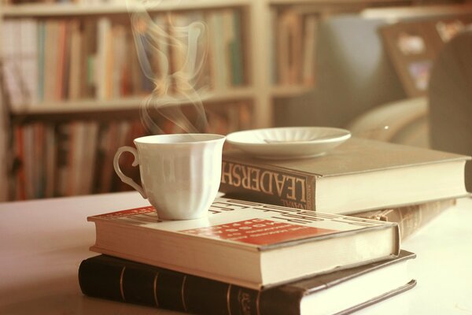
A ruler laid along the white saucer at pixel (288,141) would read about 13.2 centimetres.
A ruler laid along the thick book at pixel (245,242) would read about 25.6 centimetres.
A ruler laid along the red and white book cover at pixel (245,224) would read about 26.3 centimetres.
